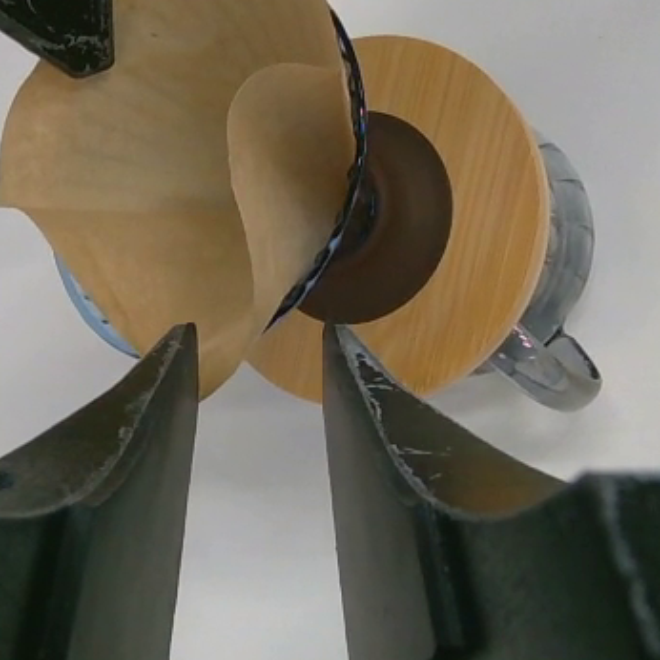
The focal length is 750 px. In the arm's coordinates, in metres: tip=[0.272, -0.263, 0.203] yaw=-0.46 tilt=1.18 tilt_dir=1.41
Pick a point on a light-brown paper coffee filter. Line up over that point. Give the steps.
Light-brown paper coffee filter: at (115, 161)
Where the gripper would land: (434, 359)
Error right in the picture ≈ -0.046 m
Error up in the picture ≈ 0.048 m
Picture right, in the arm's axes = (cos(yaw), sin(yaw)) = (cos(-0.46), sin(-0.46)) = (0.896, -0.444)
Picture up, in the arm's axes = (-sin(yaw), cos(yaw)) = (0.444, 0.896)
Move = error right × picture right + error up × picture up = -0.046 × (0.896, -0.444) + 0.048 × (0.444, 0.896) = (-0.020, 0.063) m
Target = tip + move = (0.272, -0.263) + (-0.020, 0.063) = (0.252, -0.200) m
Length of the move = √((-0.020)² + 0.063²) = 0.066 m
Lined up to begin with (within 0.02 m)? 0.066 ≥ 0.02, so no
